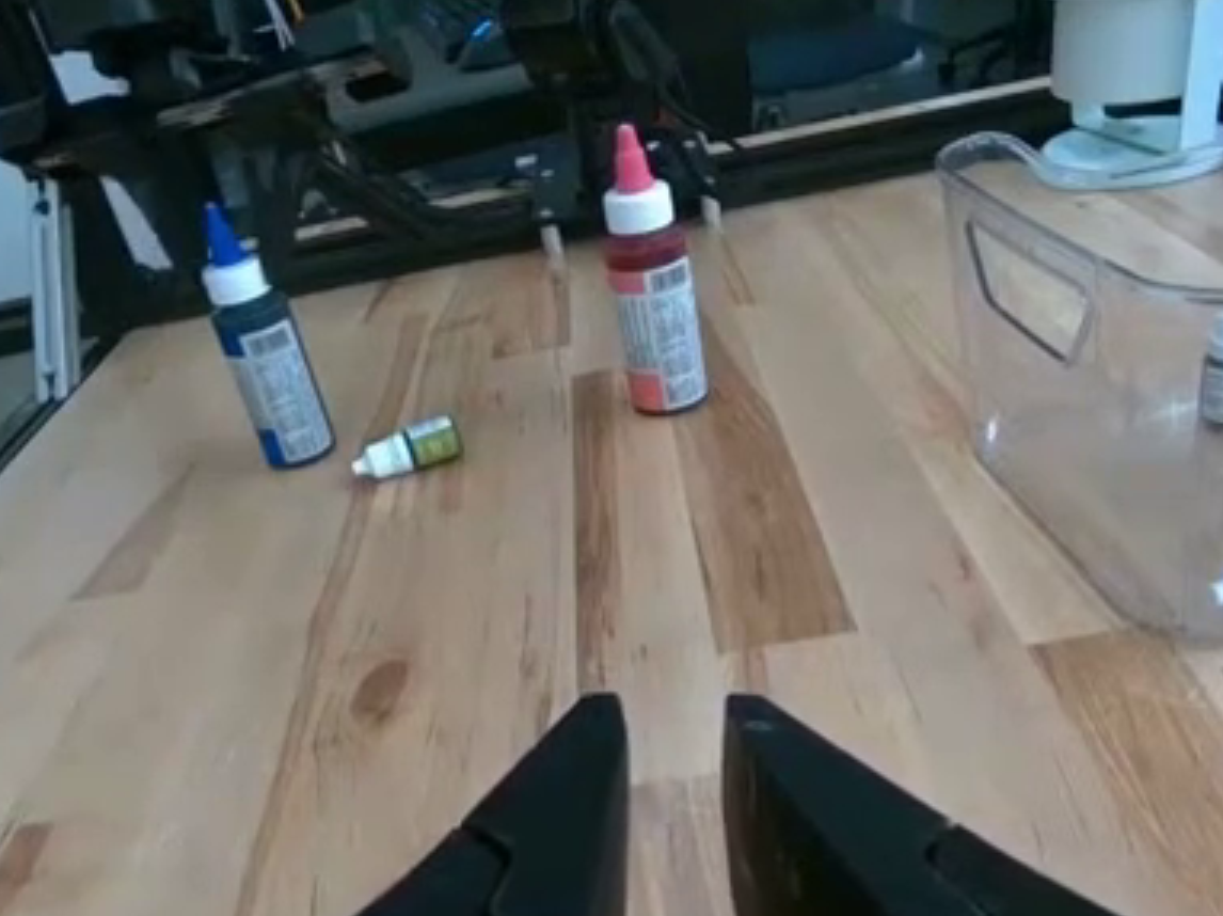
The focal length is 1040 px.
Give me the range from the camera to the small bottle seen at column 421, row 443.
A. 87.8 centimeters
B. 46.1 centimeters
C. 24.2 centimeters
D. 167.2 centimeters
B
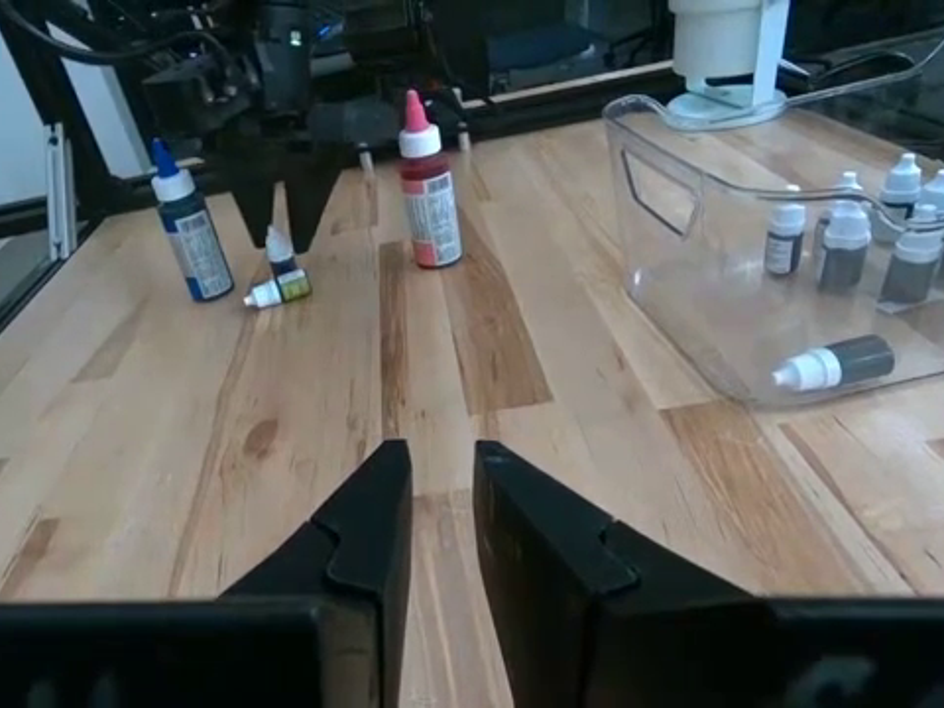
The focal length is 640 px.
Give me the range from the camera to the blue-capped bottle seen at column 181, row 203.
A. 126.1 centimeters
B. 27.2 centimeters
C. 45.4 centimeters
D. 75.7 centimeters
C
